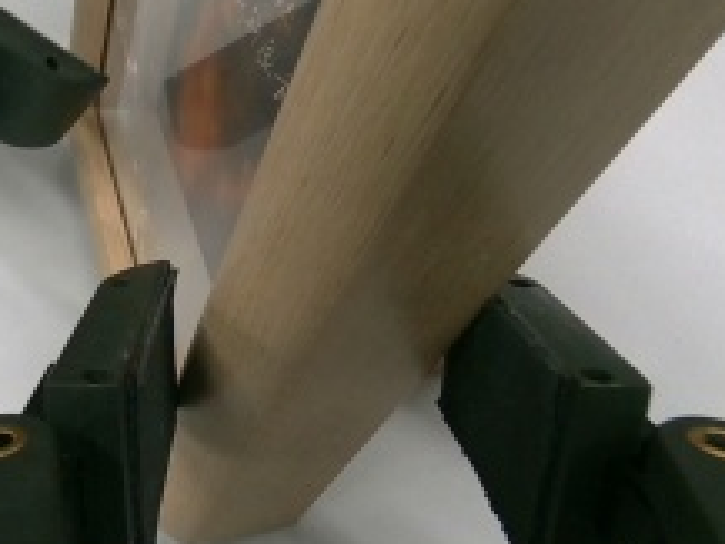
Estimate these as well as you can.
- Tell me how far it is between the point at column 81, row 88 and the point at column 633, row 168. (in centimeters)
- 13.8 cm
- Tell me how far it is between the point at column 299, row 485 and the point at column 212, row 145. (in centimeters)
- 5.4 cm
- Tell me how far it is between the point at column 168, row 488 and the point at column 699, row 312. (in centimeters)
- 12.5 cm
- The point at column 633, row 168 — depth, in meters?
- 0.198 m
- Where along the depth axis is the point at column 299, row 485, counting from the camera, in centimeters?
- 11.3 cm
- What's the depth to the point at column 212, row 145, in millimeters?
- 96 mm
